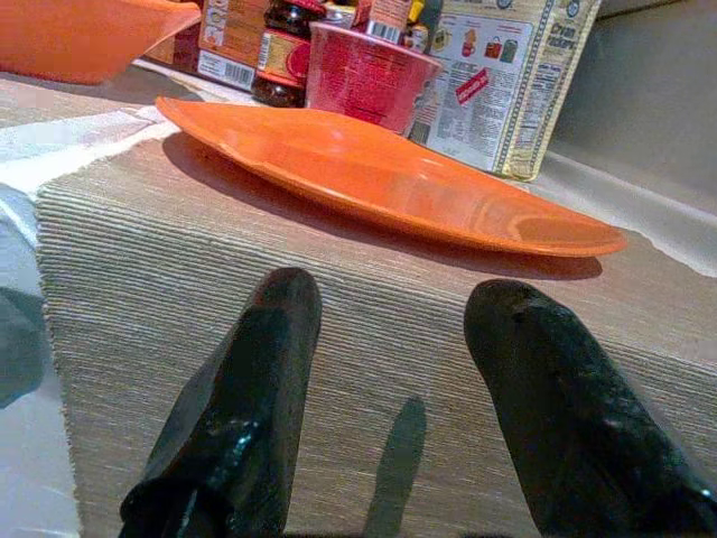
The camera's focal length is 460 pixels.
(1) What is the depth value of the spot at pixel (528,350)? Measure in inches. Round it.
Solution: about 3 inches
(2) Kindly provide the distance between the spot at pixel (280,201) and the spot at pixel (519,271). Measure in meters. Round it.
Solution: about 0.09 meters
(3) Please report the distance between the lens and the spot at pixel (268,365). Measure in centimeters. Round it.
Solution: about 7 centimeters
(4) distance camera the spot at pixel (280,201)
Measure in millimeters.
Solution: about 170 millimeters
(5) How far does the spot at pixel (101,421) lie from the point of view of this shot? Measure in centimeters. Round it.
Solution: about 16 centimeters
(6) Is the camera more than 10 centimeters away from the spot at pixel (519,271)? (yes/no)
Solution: yes
